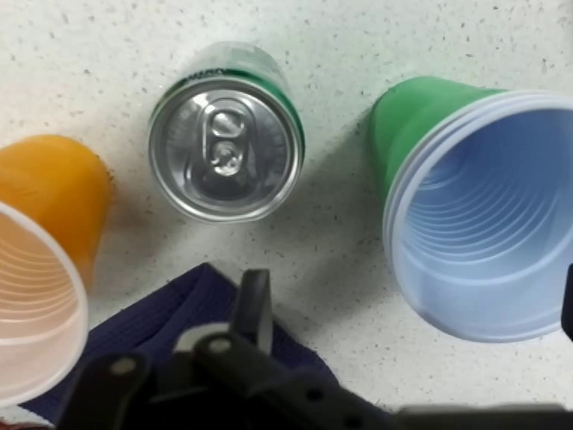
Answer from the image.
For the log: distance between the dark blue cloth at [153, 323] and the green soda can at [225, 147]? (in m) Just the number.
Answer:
0.172
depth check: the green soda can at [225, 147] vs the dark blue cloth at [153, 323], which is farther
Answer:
dark blue cloth
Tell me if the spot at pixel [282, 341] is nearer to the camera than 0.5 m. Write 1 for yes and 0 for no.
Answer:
1
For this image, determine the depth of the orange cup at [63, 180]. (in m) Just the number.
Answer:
0.235
